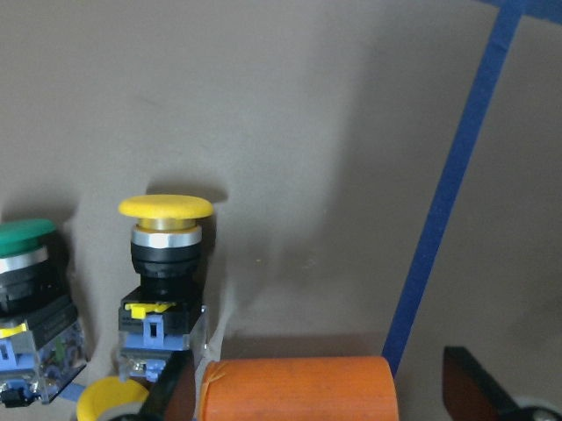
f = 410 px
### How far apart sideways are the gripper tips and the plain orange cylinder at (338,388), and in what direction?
Roughly 1 cm to the right.

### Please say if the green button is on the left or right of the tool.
Should be left.

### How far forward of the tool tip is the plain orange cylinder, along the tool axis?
The plain orange cylinder is 1 cm ahead.

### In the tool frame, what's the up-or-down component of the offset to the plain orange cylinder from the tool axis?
2 cm down in the wrist view.

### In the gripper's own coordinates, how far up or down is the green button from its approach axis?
Move 5 cm up.

